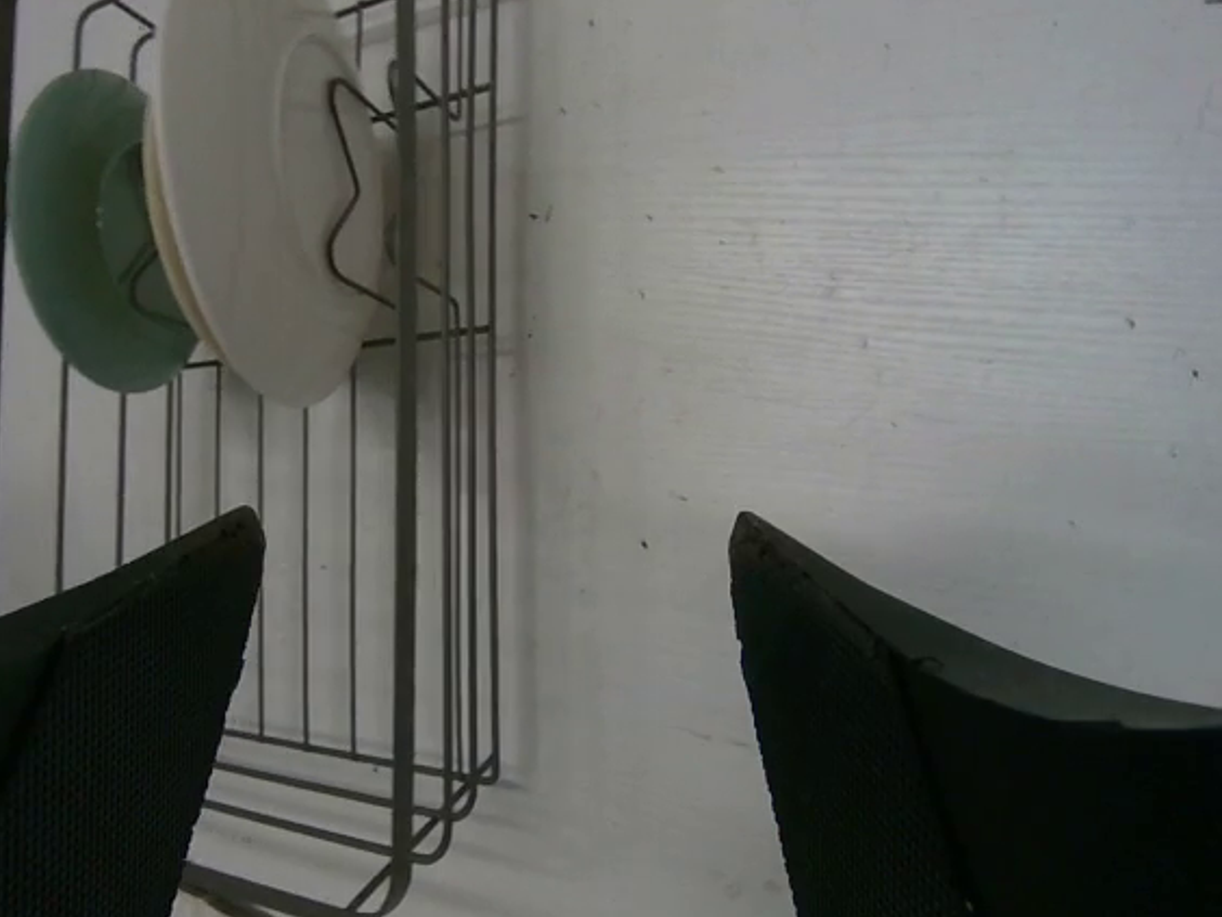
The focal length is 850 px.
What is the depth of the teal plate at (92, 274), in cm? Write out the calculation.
True size ≈ 13.8 cm
Edge pixels: (59, 79), (126, 391)
Size in pixels = √((126 − 59)² + (391 − 79)²) = 319 px
Distance from the camera = focal length × true size / size in pixels = 850 × 13.8 / 319 = 36.8 cm
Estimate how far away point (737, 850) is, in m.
0.323
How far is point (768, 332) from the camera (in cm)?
32.8
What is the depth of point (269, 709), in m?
0.448
